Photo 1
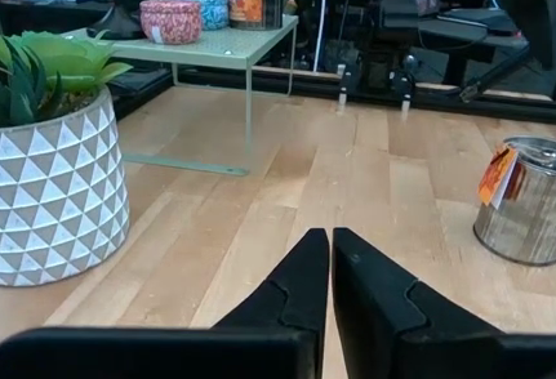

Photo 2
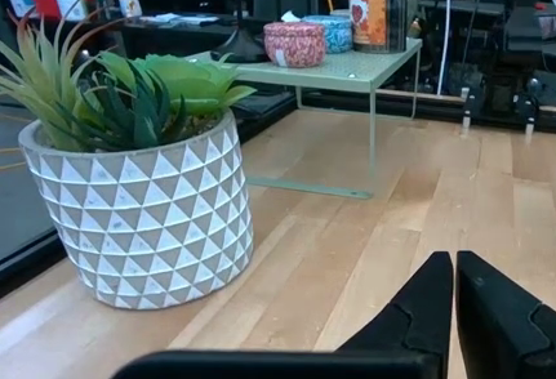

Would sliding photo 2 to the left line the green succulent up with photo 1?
yes
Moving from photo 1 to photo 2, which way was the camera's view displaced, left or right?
left
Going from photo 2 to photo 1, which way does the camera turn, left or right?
right
